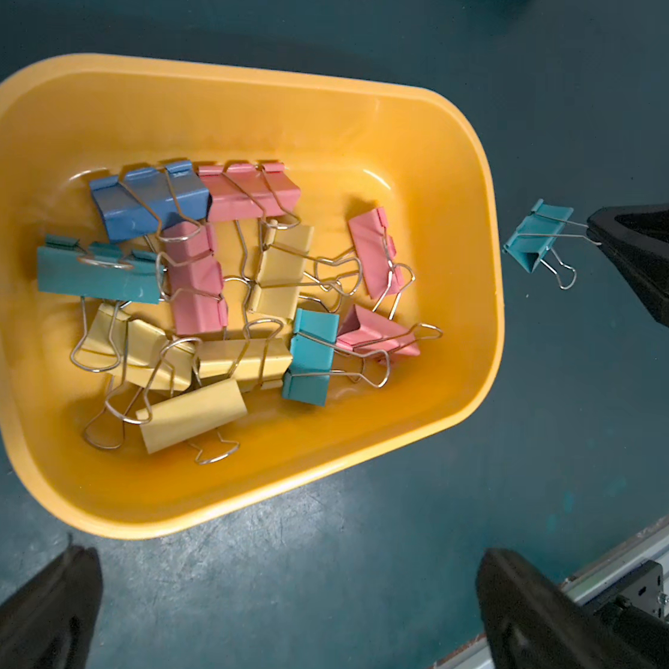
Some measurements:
Ignoring left-right and up-down, how far ahead of the fingers along the gripper's axis is the yellow tray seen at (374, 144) (inches)? Answer: 7.7 in
Must the end effector translate rightward to align with the teal clip seen at (106, 274)? Answer: no
How far is it, along the gripper's heading, from the fingertips to the yellow clip seen at (198, 411) (inches)? Answer: 3.8 in
